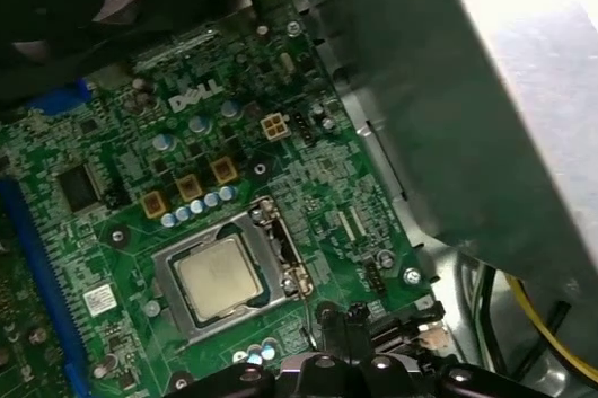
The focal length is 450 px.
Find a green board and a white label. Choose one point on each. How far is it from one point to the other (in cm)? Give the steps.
Green board: at (315, 171), depth ≈ 21.5 cm
White label: at (99, 299), depth ≈ 20.9 cm
Gap in the image plane ≈ 11.8 cm
Depth gap = 21.5 − 20.9 = 0.6 cm
Straight-line distance = √(gap in the image plane² + depth gap²) = √(11.8² + 0.6²) = 11.8 cm
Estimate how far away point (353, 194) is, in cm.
21.4
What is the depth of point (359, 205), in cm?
21.3
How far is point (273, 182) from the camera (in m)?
0.214
